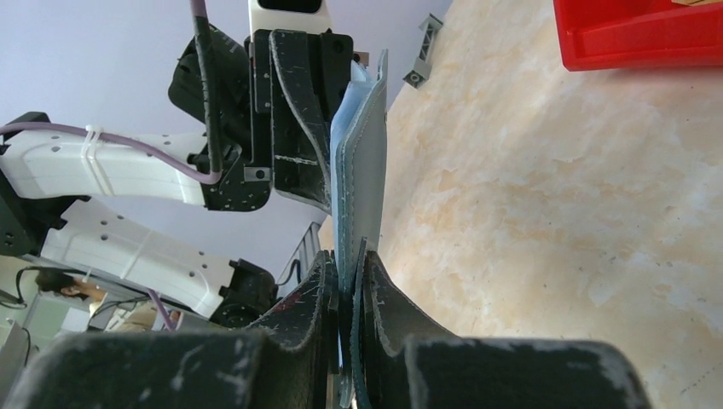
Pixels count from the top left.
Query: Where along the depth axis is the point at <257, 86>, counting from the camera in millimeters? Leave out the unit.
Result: 233
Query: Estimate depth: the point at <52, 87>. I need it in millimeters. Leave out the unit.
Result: 620
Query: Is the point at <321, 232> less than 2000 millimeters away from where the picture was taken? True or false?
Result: True
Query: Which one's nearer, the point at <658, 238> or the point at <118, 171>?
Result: point at <658, 238>
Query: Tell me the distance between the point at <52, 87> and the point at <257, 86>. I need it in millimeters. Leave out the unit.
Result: 616
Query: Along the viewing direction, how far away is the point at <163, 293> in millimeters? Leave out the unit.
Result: 449
